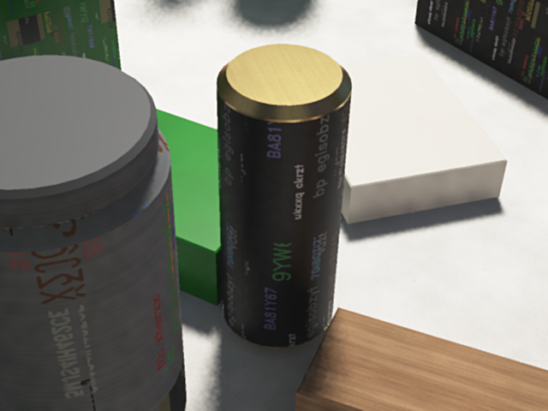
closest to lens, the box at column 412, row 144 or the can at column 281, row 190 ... can
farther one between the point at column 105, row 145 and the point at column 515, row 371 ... point at column 515, row 371
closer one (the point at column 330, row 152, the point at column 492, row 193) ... point at column 330, row 152
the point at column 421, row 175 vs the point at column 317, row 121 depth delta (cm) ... 14.3
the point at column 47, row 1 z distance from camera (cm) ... 53.6
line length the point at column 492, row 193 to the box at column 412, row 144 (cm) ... 5.3
